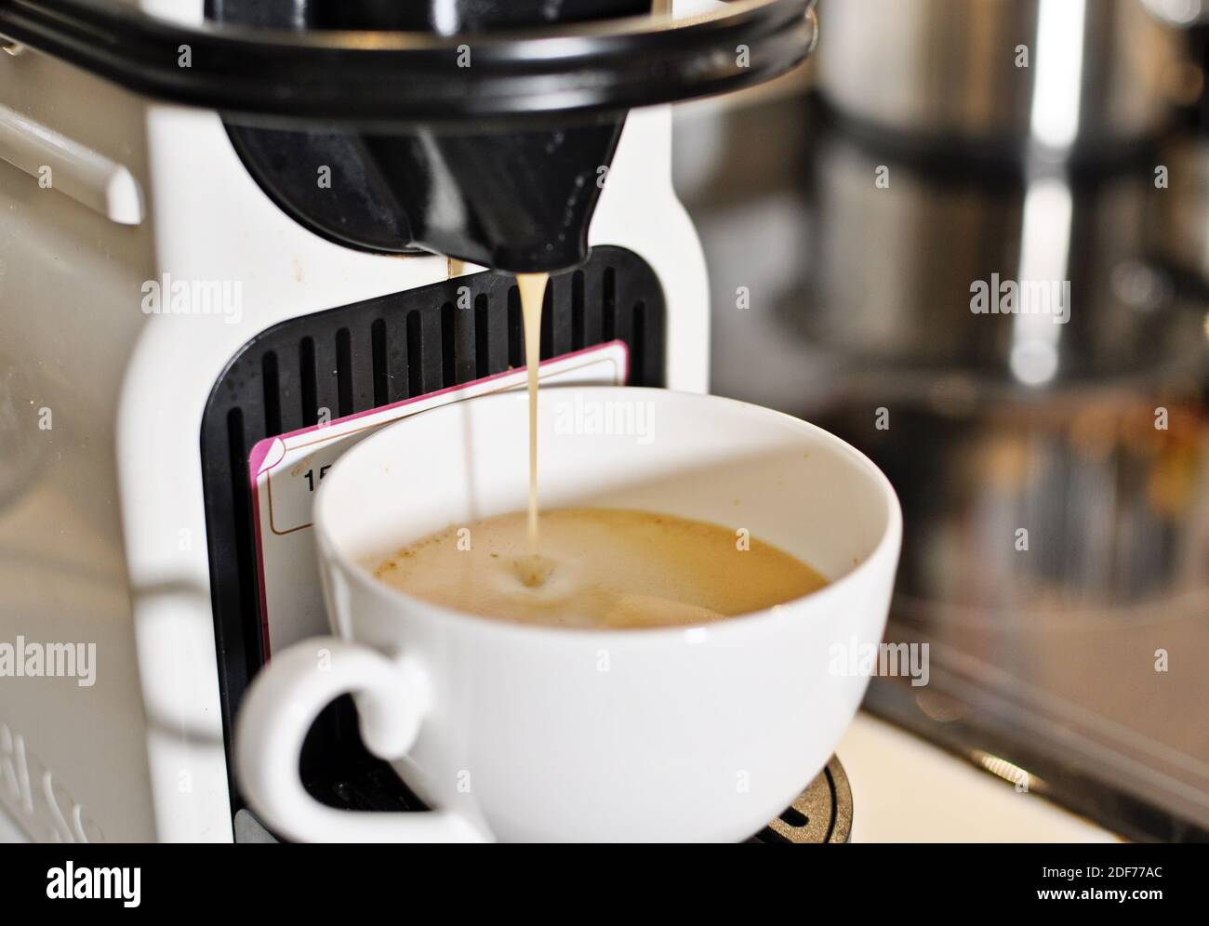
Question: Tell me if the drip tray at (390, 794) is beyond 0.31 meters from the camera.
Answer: Yes.

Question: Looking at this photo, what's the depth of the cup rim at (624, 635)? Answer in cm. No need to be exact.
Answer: Depth: 34 centimeters.

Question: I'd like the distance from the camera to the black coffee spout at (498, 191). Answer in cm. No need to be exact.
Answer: Close to 36 centimeters.

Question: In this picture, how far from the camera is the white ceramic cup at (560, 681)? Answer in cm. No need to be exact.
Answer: About 34 centimeters from the camera.

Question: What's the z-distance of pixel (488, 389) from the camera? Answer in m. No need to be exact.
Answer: Somewhere near 0.42 meters.

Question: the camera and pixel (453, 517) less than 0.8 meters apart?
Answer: Yes.

